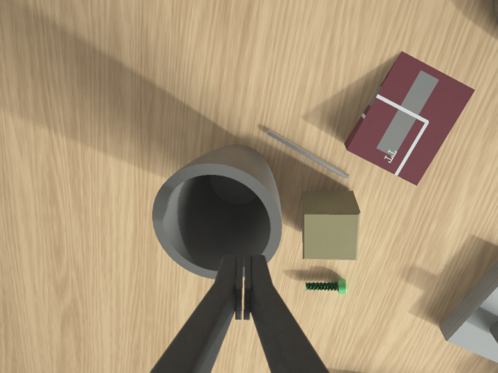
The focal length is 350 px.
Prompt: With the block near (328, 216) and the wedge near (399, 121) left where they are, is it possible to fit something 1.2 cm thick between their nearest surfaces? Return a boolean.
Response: true

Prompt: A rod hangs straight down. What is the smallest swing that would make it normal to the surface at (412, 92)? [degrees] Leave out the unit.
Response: 13

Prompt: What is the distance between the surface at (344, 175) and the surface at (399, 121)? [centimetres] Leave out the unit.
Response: 3.9

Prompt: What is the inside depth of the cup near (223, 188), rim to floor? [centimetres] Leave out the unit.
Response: 5.5

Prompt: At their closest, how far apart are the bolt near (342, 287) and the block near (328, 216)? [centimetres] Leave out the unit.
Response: 3.1

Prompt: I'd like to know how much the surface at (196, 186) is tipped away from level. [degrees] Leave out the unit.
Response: 80

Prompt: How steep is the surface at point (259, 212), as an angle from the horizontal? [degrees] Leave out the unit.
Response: 80

